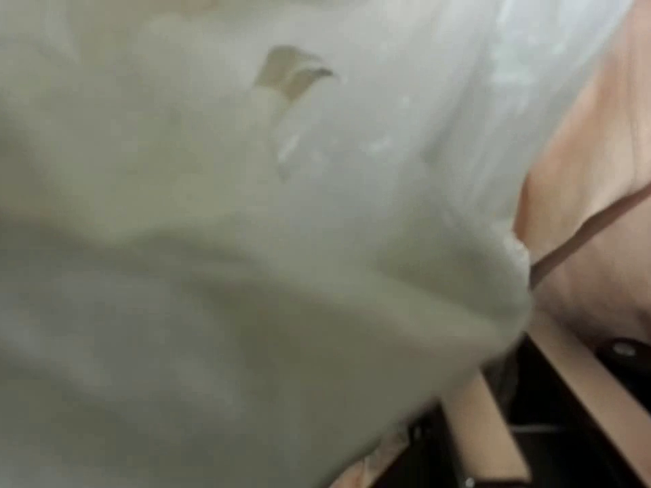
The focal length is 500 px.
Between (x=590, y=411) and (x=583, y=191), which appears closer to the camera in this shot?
(x=590, y=411)

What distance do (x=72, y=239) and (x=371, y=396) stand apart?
9.9 centimetres

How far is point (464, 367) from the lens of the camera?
10.7 cm

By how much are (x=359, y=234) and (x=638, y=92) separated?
3.45 inches

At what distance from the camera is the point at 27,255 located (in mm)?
153

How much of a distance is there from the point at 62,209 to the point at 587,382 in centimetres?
14.6

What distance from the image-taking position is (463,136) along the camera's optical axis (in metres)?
0.136

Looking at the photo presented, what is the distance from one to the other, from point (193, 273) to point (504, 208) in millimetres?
90

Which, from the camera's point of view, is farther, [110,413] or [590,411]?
[110,413]

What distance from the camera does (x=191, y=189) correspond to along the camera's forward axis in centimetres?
14.5

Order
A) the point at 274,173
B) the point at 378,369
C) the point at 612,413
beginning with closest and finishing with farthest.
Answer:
the point at 612,413 < the point at 378,369 < the point at 274,173

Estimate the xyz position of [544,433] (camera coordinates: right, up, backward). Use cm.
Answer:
(4.2, -3.6, -9.1)

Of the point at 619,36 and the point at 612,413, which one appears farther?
the point at 619,36

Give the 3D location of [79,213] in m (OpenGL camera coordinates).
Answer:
(-0.071, 0.009, -0.152)

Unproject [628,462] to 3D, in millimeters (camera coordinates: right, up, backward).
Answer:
(47, -34, -73)

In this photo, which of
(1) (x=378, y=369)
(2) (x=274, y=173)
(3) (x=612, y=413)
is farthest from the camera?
(2) (x=274, y=173)

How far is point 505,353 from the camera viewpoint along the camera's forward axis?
12.1 cm

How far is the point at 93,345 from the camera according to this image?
14.7cm

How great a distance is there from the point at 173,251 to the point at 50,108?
56 millimetres

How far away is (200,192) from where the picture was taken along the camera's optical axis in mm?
145

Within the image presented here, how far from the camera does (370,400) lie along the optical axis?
11.6 cm

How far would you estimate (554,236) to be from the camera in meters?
0.133
